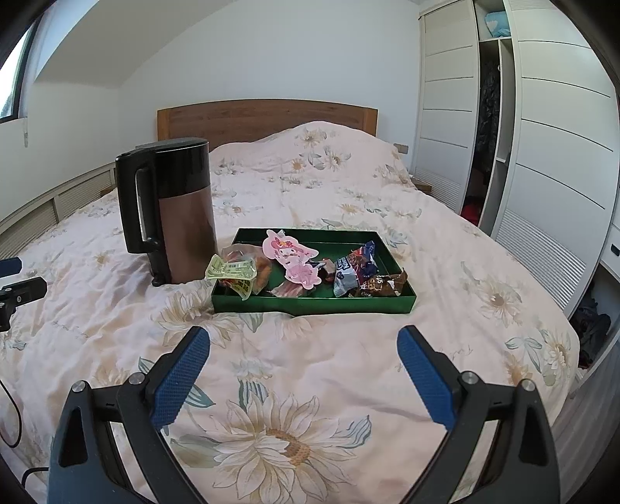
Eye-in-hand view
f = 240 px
The range from the camera to the bed at [271, 388] is 22.1 centimeters.
The depth of the green tray at [314, 304] is 32.1 centimeters.
The camera depth at the kettle at [171, 209] is 31.6 centimeters.
In this image, the depth of the surface at [322, 81] is roughly 156.5 centimeters.
